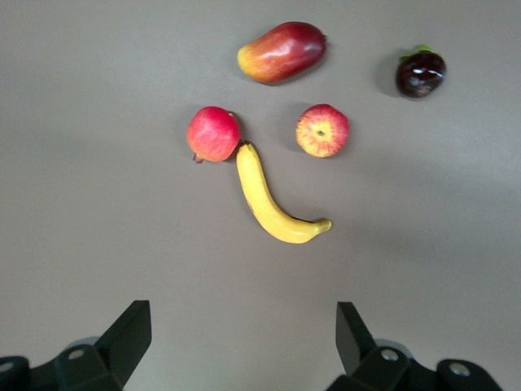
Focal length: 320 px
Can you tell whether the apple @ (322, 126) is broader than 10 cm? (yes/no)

no

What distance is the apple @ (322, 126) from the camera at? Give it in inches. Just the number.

16.6

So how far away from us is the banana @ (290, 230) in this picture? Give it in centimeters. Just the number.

49.5

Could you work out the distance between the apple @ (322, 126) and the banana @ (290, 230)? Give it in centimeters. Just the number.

16.7

